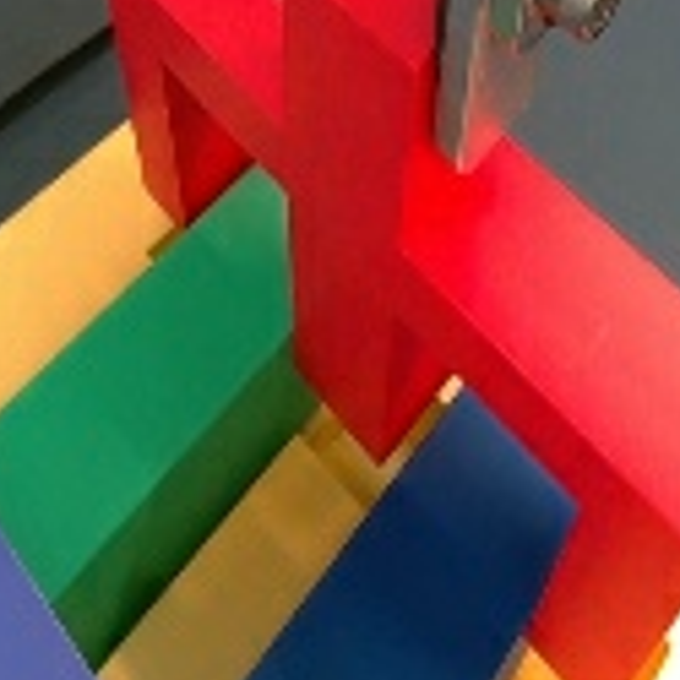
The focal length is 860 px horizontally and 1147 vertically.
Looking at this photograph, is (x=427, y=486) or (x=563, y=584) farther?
(x=427, y=486)

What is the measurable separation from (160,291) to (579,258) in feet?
0.345

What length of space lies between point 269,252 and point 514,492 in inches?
2.95

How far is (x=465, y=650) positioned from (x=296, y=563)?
4.8 centimetres

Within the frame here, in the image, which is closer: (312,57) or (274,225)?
(312,57)

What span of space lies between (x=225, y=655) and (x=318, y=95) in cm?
10.5

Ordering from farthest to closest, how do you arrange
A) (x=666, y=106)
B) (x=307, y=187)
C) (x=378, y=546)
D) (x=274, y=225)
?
(x=666, y=106) > (x=274, y=225) > (x=378, y=546) > (x=307, y=187)

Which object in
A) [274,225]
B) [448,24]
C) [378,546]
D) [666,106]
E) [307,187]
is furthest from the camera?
[666,106]

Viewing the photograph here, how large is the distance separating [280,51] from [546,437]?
79mm

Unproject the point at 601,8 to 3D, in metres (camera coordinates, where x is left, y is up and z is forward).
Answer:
(-0.034, 0.032, 0.106)

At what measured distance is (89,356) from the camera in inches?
8.00

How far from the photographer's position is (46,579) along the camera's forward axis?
0.599 ft

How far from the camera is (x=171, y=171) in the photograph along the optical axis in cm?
22.6

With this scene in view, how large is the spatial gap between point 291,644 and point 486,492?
0.051 metres

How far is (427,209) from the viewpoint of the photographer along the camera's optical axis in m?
0.152

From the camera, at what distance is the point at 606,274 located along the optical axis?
15.2 cm

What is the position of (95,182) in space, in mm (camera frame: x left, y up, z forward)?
(75, 37, 260)

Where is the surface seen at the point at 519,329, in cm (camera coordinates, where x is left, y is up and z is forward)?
(-3.1, 0.2, 14.7)

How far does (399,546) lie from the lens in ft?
0.630

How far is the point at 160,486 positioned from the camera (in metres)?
0.194

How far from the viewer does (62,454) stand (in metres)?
0.193

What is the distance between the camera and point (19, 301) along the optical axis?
24.1cm

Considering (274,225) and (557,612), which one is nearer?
(557,612)
